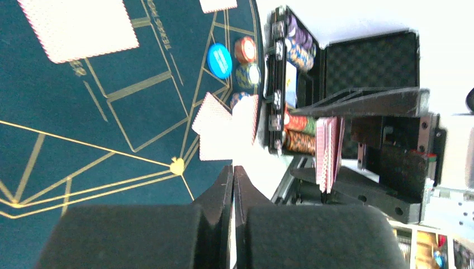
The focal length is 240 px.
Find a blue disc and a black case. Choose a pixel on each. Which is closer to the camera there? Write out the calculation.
Blue disc: at (219, 59), depth ≈ 36.3 cm
Black case: at (374, 61), depth ≈ 57.4 cm
Comparison: 36.3 < 57.4
Answer: blue disc
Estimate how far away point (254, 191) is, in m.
0.097
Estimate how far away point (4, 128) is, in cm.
18.3
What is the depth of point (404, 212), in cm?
20.3
